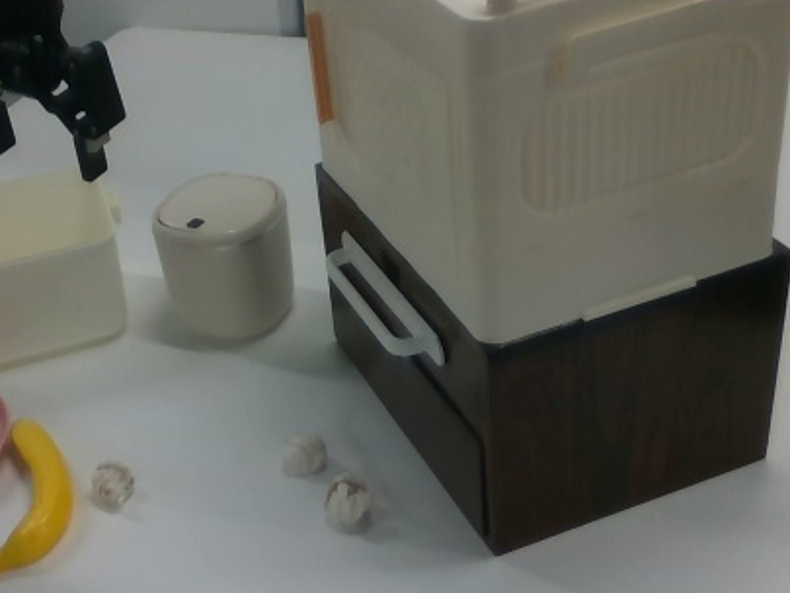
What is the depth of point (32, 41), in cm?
79.6
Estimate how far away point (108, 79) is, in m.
0.81
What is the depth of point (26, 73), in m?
0.81
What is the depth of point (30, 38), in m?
0.80
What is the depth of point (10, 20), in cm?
77.4
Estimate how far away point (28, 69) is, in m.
0.81
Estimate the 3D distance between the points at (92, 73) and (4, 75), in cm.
7.9
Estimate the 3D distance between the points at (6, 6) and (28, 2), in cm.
1.4
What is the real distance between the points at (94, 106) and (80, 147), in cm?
4.4
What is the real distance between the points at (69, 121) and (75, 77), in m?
0.04
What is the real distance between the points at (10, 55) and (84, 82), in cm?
6.6
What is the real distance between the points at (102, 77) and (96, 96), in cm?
1.4
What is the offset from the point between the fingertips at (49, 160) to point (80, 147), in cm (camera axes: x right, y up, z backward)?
3.1, 0.4, 4.9
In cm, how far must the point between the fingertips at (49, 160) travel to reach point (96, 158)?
5.9
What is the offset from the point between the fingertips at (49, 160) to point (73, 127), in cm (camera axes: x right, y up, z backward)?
2.7, 1.6, 5.9
